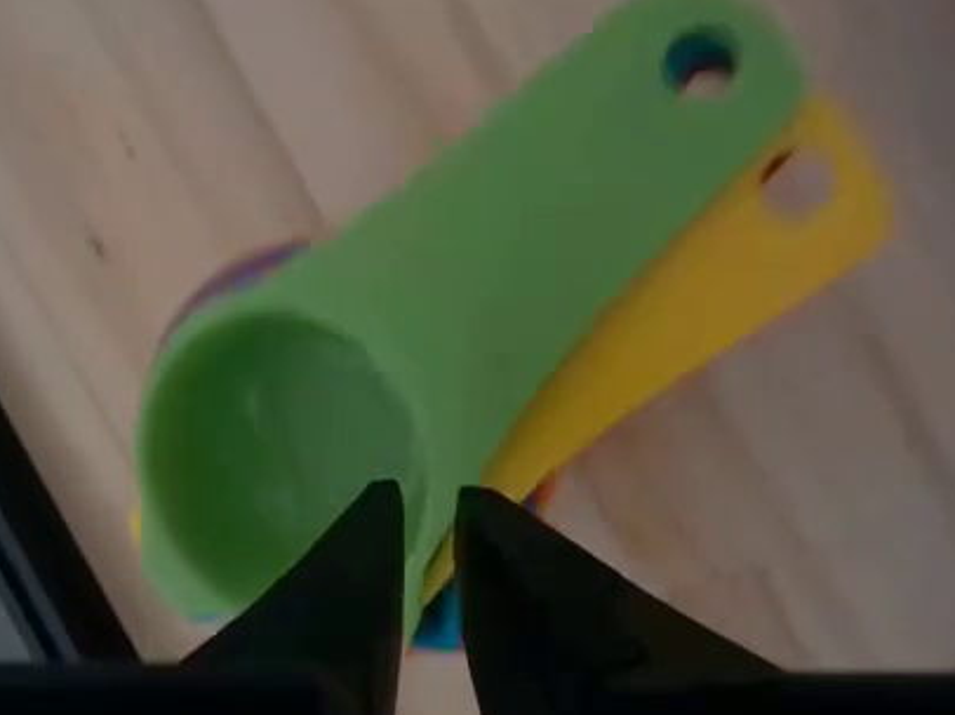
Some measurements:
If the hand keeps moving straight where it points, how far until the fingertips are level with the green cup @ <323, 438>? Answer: 3.6 centimetres.
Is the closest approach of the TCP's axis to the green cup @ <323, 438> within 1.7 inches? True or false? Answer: True.
